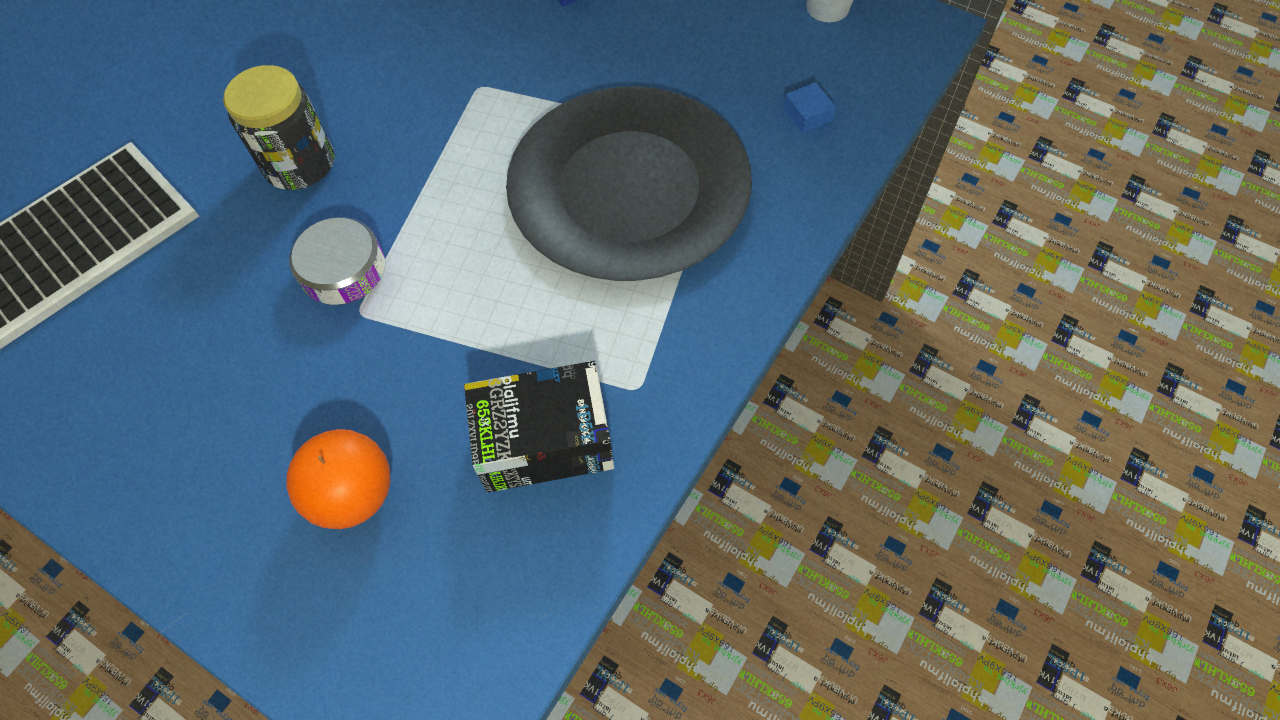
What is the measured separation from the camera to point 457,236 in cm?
90.2

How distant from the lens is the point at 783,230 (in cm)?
89.6

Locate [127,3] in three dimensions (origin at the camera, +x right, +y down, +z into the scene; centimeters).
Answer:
(-61.9, -43.0, 107.5)

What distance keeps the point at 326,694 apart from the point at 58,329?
461 mm

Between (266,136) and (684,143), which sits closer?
(266,136)

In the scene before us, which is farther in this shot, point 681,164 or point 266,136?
point 681,164

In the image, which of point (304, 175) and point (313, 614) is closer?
point (313, 614)

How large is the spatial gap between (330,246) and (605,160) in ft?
0.96

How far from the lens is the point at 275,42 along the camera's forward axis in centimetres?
103.8

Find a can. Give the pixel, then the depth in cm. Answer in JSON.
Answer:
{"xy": [337, 260], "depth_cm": 84.9}

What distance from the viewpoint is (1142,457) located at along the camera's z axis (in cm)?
142.0

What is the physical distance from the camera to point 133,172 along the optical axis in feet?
3.05

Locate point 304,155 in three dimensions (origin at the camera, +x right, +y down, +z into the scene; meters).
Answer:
(-0.338, -0.206, 0.896)

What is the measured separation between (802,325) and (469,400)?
915 mm

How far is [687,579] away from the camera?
1348 millimetres

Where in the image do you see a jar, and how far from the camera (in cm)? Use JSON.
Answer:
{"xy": [279, 127], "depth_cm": 85.6}

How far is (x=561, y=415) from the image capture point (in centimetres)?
73.5

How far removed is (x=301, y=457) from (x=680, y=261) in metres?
0.39

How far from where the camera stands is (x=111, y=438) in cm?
80.7
